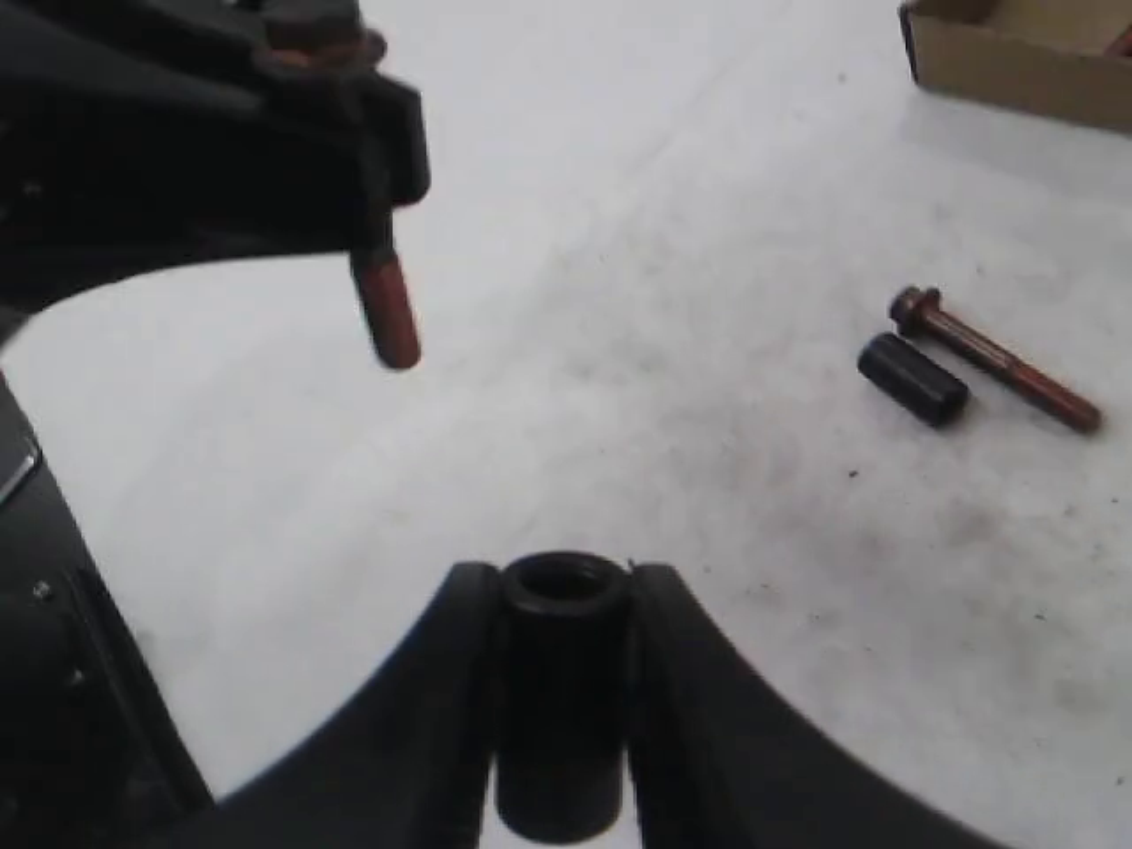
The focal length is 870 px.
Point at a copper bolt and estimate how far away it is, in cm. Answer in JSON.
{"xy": [917, 313], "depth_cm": 31.3}
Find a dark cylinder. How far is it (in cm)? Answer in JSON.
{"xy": [563, 600], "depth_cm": 11.3}
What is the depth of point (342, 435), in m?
0.439
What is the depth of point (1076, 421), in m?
0.271
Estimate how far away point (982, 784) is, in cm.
24.0
